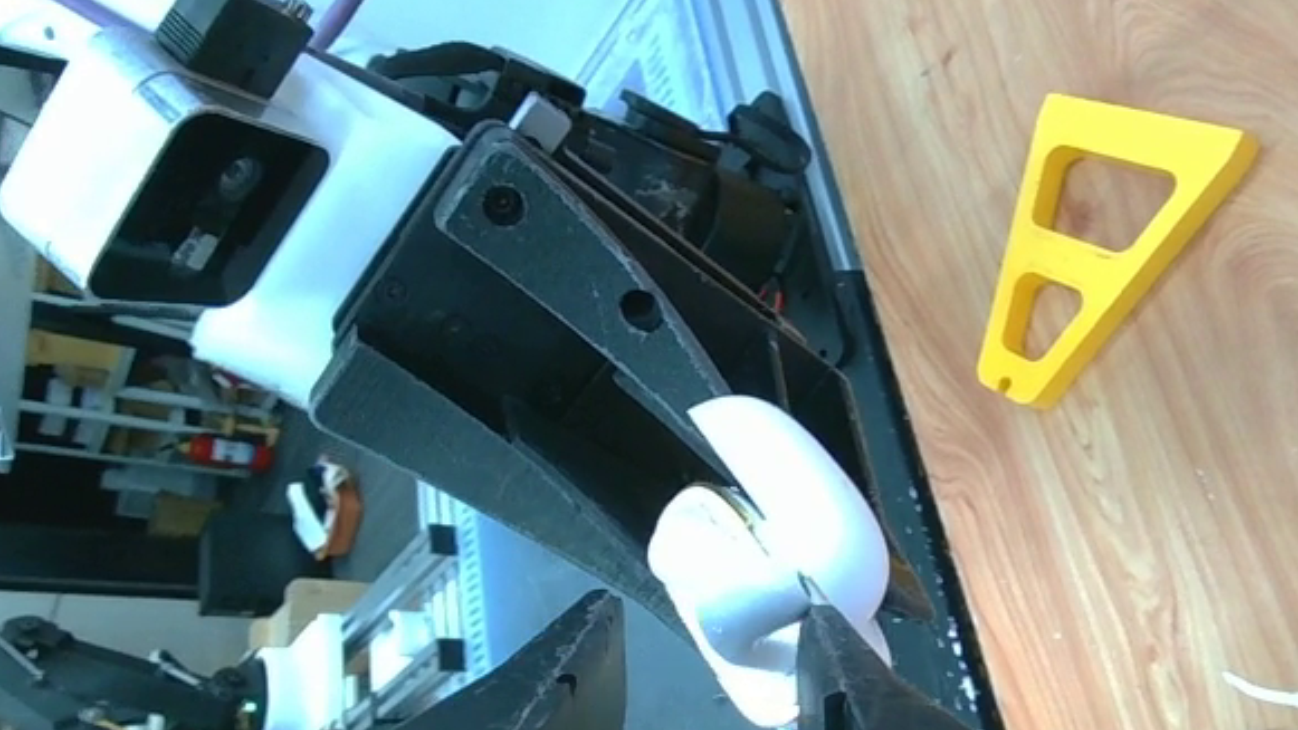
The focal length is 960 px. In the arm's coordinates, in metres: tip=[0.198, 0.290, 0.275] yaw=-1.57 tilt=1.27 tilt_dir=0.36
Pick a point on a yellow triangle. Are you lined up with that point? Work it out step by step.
Yellow triangle: pixel (1200, 152)
Where the gripper would land, going straight down: (748, 618)
Offset right in the image ≈ -0.011 m (measured in the arm's xy plane; from this camera angle, the point appears right of the landing spot)
Offset up in the image ≈ 0.191 m
Image right, in the arm's axes = (cos(yaw), sin(yaw)) = (cos(-1.57), sin(-1.57)) = (0.001, -1.000)
Image up, in the arm's axes = (-sin(yaw), cos(yaw)) = (1.000, 0.001)
Move = offset right * image right + offset up * image up = -0.011 * (0.001, -1.000) + 0.191 * (1.000, 0.001) = (0.191, 0.011) m
Target = tip + move = (0.198, 0.290) + (0.191, 0.011) = (0.389, 0.301) m
Length of the move = sqrt(0.191^2 + 0.011^2) = 0.191 m
Lined up (within 0.02 m)? 0.191 >= 0.02, so no
